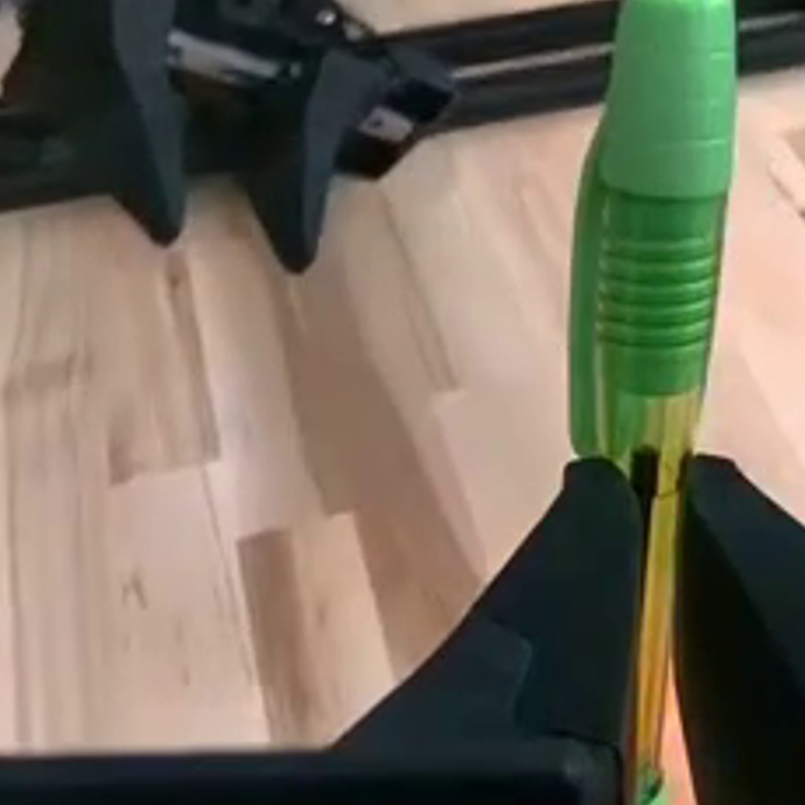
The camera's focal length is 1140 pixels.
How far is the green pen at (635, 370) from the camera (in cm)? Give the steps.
True size ≈ 1.2 cm
Opposite edges: (572, 364), (704, 378)
Apparent size = √((704 - 572)² + (378 - 364)²) = 133 px
Distance from the camera = focal length × true size / apparent size = 1140 × 1.2 / 133 = 10.3 cm
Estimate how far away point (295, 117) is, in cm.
37.1
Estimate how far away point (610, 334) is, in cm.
10.0
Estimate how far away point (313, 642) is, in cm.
39.7
